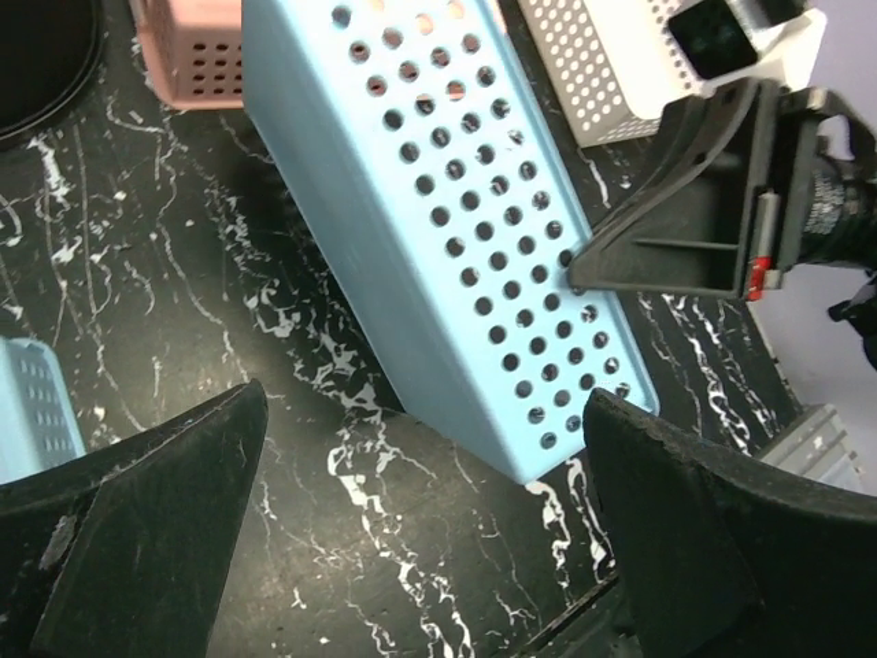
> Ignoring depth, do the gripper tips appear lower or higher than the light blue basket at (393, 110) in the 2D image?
lower
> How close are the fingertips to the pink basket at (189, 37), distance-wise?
approx. 33.6 cm
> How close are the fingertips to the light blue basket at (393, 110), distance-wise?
approx. 13.1 cm
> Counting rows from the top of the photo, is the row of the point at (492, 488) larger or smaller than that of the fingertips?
larger
